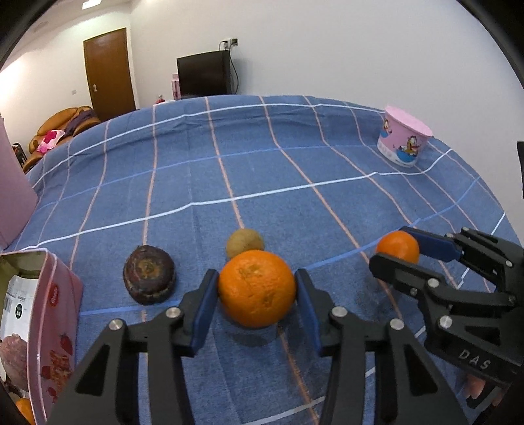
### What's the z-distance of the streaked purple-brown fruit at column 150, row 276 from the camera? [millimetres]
roughly 113 mm

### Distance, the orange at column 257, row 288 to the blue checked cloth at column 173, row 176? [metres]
roughly 0.183 m

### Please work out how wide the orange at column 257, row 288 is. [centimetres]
roughly 4.2 cm

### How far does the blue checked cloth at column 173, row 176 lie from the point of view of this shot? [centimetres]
roughly 22.2 cm

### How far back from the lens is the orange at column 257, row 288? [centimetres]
roughly 9.8 cm

